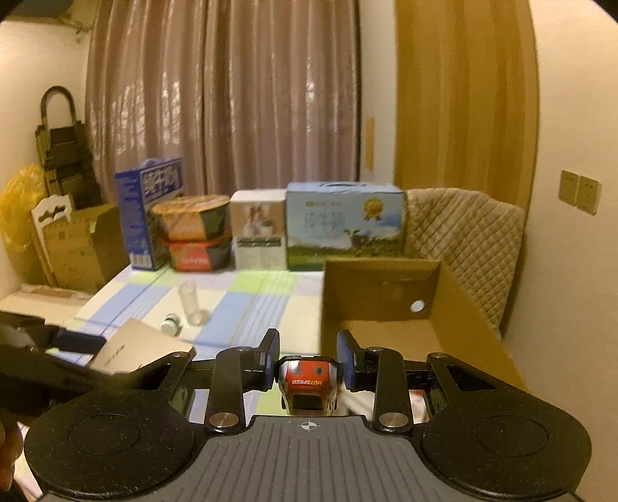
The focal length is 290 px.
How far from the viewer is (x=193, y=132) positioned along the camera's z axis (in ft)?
4.861

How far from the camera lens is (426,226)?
76.4 cm

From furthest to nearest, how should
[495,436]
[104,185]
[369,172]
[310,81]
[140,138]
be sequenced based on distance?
[104,185] > [140,138] > [310,81] > [369,172] > [495,436]

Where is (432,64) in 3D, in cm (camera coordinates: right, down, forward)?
(34.6, -56.8, 60.7)

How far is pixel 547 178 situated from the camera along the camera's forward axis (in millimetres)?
645

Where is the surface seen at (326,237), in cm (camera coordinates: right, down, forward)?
(4.0, -7.0, 68.3)

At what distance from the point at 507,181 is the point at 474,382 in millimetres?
931

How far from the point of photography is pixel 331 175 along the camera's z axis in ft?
5.302

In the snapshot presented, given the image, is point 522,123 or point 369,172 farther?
point 369,172

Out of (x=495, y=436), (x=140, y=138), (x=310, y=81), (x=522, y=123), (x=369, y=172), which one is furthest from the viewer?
(x=140, y=138)

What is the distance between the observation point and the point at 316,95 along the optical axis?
1.358 m

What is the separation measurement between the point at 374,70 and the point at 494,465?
4.030 ft

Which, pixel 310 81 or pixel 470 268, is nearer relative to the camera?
pixel 470 268

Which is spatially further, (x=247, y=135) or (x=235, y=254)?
(x=247, y=135)

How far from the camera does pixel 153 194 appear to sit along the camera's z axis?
0.669 metres

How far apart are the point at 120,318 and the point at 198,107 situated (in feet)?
4.499

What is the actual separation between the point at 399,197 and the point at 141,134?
1678mm

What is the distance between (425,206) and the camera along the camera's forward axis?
741 mm

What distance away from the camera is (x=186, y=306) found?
510mm

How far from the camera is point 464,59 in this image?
584 millimetres

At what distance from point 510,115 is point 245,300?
932 mm

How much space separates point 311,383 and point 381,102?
1000 millimetres

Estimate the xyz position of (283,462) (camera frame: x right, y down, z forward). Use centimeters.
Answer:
(-0.5, 3.7, 4.5)
